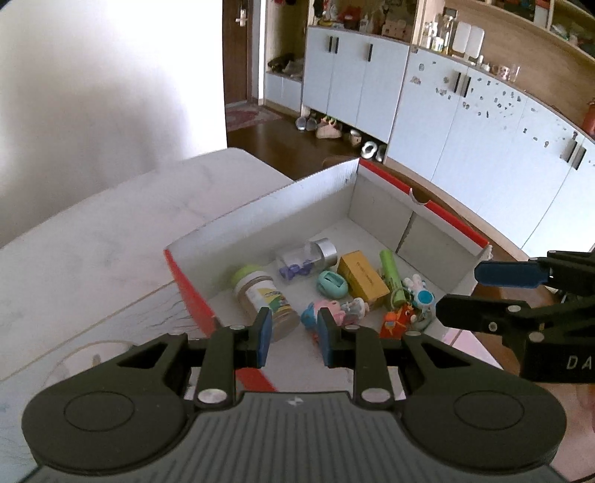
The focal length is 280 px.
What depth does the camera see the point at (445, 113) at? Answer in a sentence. Judging by eye, the point at (445, 113) is 142.1 centimeters from the camera.
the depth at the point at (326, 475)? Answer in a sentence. Looking through the camera, the point at (326, 475) is about 3.6 centimeters away.
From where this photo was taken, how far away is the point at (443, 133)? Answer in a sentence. Along the camera's viewing axis, the point at (443, 133) is 150.4 centimeters out.
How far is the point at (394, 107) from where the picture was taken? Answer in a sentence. From where the picture was taken, the point at (394, 107) is about 169.1 centimeters away.
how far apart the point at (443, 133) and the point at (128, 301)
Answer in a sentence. The distance of the point at (443, 133) from the point at (128, 301) is about 186.6 centimeters.
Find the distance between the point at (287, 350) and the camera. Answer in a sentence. The point at (287, 350) sits 28.4 centimeters from the camera.
